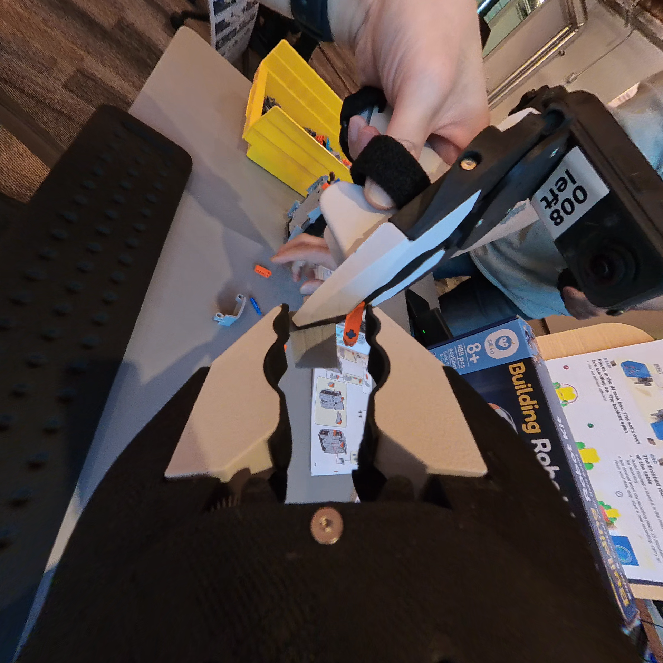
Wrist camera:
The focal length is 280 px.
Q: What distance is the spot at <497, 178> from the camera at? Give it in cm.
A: 12.4 centimetres
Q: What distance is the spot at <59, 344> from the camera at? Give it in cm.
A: 21.1 centimetres
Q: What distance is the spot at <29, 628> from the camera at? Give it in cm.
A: 17.2 centimetres
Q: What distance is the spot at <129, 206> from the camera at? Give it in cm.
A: 28.4 centimetres
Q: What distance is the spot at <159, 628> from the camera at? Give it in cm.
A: 3.9 centimetres
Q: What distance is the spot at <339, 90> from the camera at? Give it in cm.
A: 284.3 centimetres
